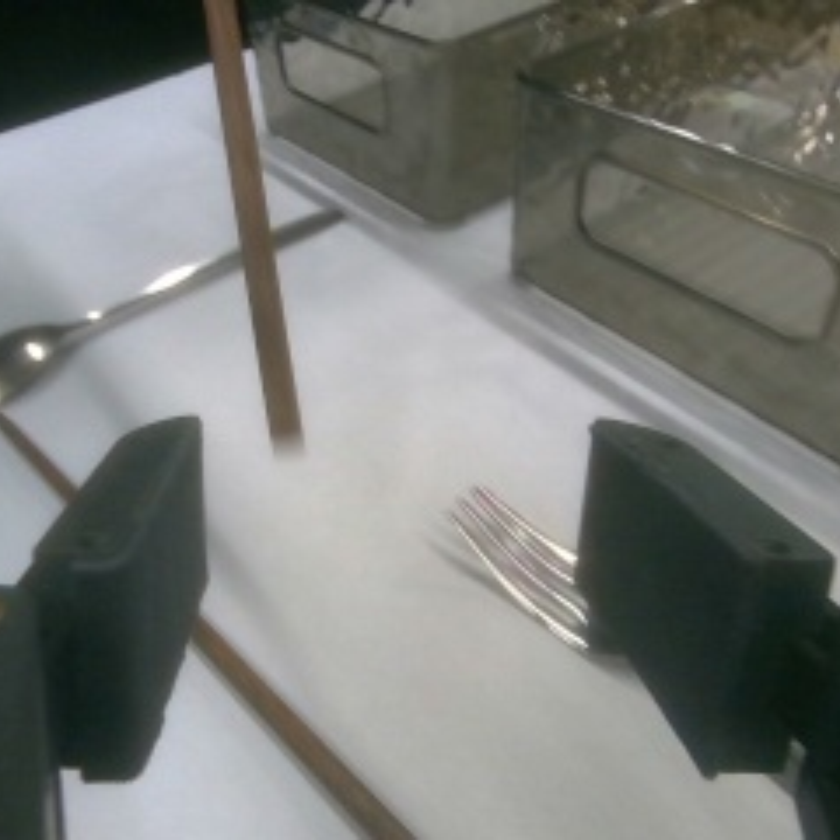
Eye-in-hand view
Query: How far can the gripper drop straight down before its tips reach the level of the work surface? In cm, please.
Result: 9.2 cm
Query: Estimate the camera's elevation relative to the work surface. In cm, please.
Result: 17.6 cm
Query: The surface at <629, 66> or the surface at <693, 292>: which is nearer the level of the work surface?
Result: The surface at <693, 292>
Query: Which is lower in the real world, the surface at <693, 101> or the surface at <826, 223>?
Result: The surface at <693, 101>
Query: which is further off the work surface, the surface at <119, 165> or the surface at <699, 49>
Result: The surface at <699, 49>
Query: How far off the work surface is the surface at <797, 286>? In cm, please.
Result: 4.9 cm
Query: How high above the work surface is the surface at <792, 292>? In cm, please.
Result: 4.7 cm
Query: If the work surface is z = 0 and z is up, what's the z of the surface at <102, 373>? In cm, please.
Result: 0.0 cm
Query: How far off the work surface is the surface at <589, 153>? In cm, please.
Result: 6.2 cm
